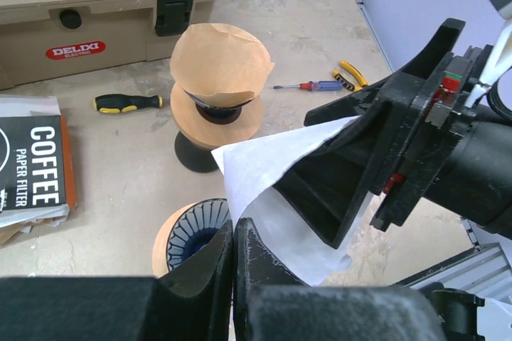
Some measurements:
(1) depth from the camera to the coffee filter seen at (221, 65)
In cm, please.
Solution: Its depth is about 37.0 centimeters.
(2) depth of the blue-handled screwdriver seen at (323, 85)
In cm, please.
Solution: Its depth is about 63.4 centimeters.
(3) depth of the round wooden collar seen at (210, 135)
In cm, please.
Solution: Its depth is about 37.3 centimeters.
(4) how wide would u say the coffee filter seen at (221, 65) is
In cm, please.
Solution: I'd put it at 10.1 centimeters.
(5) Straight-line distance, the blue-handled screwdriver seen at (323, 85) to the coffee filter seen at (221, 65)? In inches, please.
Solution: Somewhere around 12.8 inches.
